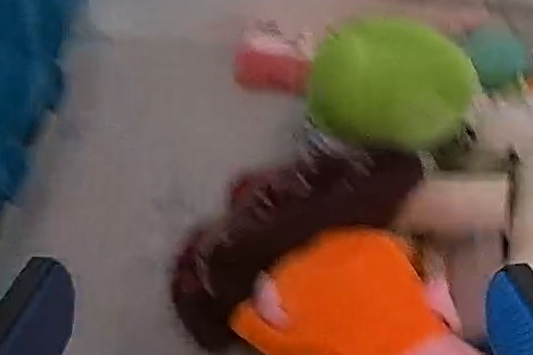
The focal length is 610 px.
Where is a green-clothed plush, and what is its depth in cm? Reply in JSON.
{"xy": [388, 83], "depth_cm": 42.2}
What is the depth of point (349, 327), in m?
0.334
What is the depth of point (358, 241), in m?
0.373
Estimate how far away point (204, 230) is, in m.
0.441
